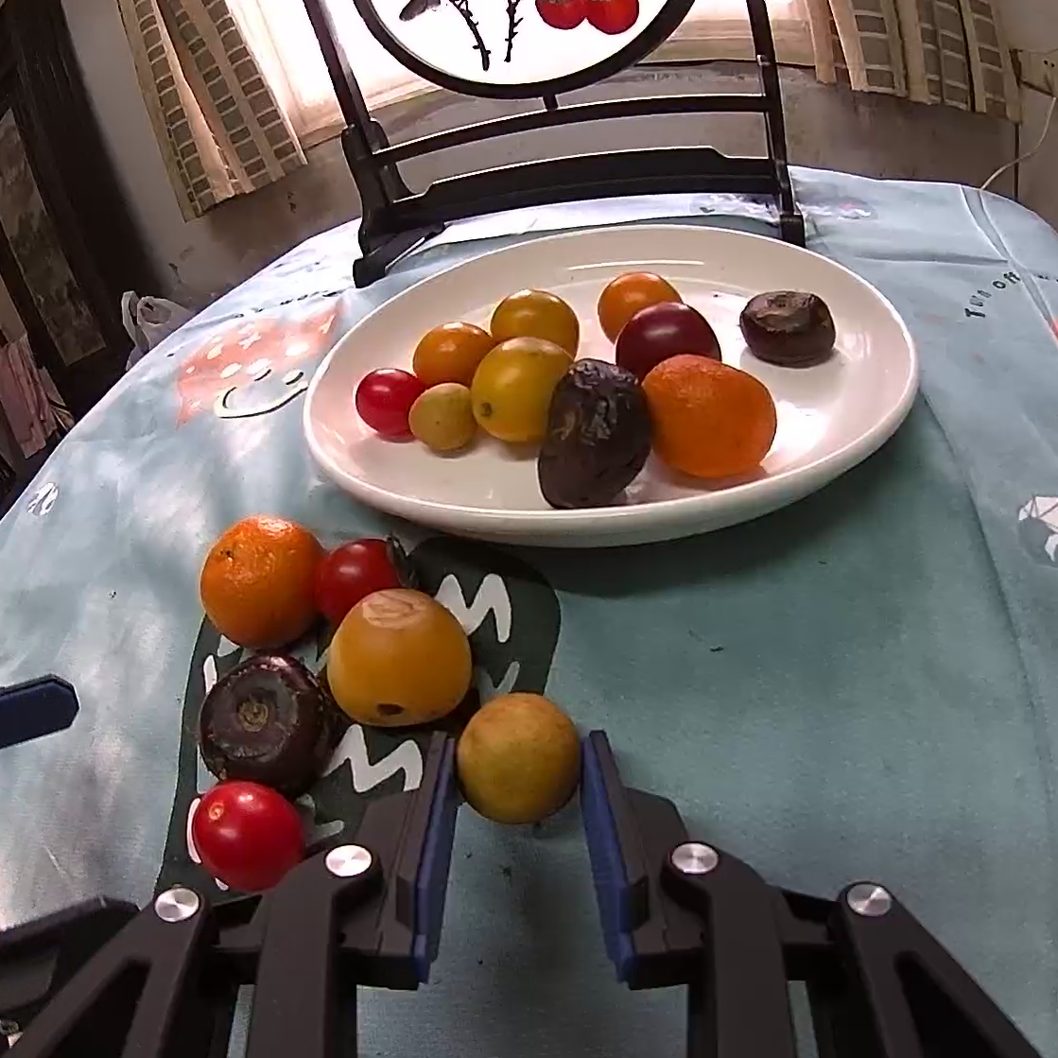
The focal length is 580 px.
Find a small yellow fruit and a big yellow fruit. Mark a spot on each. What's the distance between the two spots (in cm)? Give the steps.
Small yellow fruit: at (517, 757), depth ≈ 10.9 cm
Big yellow fruit: at (397, 657), depth ≈ 14.1 cm
Offset across the image ≈ 3.4 cm
Depth offset = 14.1 - 10.9 = 3.2 cm
Straight-line distance = sqrt(offset across the image^2 + depth offset^2) = sqrt(3.4^2 + 3.2^2) = 4.7 cm
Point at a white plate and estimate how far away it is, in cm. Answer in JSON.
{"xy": [860, 429], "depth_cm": 15.0}
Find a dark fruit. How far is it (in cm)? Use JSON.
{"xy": [261, 724], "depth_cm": 15.0}
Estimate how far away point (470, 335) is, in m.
0.223
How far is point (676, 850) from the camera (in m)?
0.080
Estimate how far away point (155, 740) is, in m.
0.177
